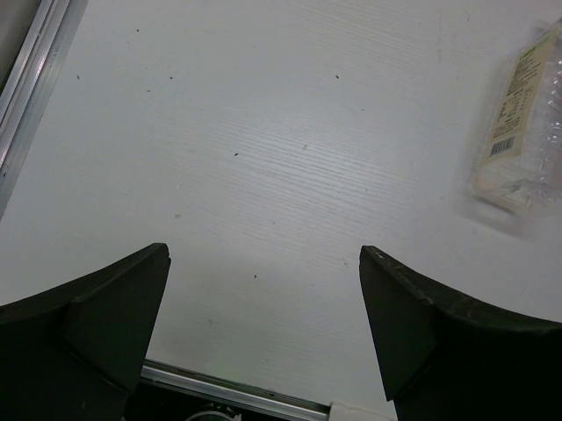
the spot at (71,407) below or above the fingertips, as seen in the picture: Below.
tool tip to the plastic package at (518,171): 0.281 metres.
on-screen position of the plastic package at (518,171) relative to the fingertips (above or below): Above.
